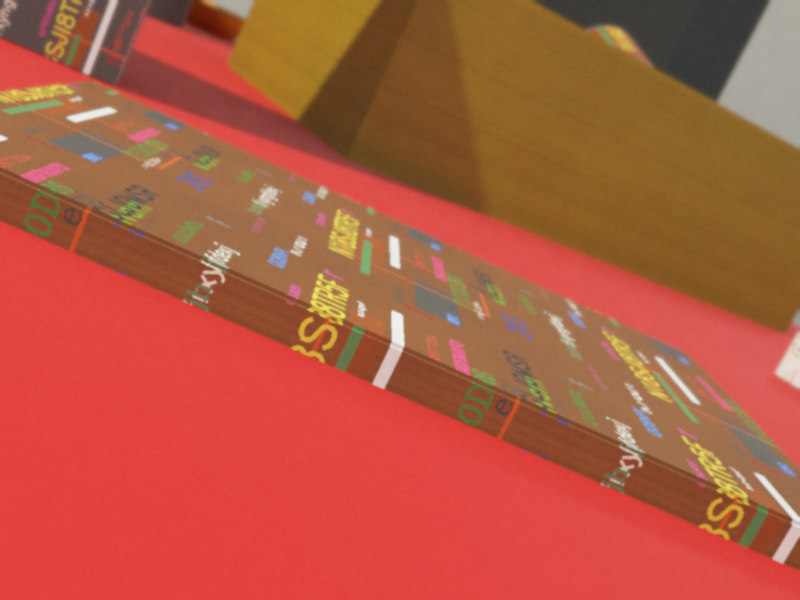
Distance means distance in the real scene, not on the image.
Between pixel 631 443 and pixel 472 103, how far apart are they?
385mm

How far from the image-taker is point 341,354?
0.725 ft

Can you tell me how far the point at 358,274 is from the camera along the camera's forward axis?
0.27 m

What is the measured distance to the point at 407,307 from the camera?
0.26m

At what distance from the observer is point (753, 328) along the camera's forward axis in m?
0.71

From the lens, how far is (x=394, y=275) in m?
0.29

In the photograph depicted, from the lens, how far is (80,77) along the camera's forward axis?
0.43 metres

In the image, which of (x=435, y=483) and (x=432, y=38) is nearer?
(x=435, y=483)

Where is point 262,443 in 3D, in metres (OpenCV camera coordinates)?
(-0.022, 0.023, 0.169)

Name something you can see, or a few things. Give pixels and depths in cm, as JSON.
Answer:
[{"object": "bowl", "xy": [215, 20], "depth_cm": 100.0}]

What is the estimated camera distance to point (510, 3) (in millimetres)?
574

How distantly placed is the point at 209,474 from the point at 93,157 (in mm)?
132

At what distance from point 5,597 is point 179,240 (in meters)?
0.12

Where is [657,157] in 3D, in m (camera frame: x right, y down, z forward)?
(0.161, -0.089, 0.655)

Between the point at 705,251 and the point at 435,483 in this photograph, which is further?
the point at 705,251

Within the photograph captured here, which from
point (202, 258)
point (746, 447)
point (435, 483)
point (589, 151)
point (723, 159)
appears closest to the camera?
point (435, 483)

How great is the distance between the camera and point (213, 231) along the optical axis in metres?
0.24

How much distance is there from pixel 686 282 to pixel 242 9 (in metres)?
3.65
